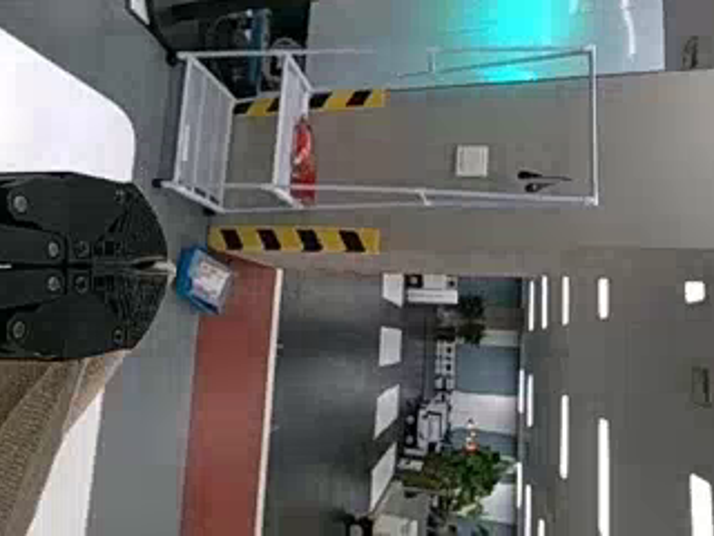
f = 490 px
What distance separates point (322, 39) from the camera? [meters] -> ~2.288 m
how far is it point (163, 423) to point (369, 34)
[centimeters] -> ~194.1 cm
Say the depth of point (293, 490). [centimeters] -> ~349.8 cm
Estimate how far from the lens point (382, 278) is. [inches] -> ~258.5 in
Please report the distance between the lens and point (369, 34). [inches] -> ~87.9 in
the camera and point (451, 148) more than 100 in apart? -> no
